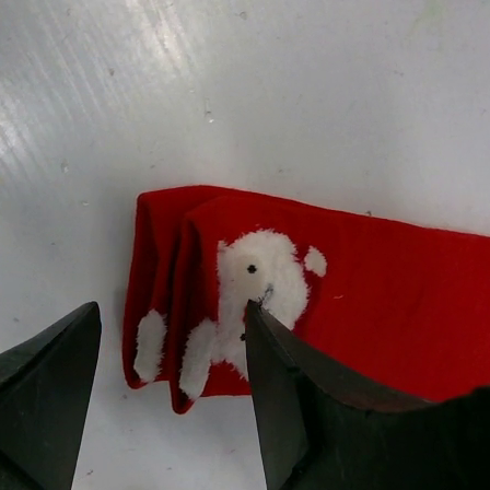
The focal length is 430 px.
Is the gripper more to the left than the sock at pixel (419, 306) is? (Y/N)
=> Y
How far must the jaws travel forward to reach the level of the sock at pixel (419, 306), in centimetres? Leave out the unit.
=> 1.9
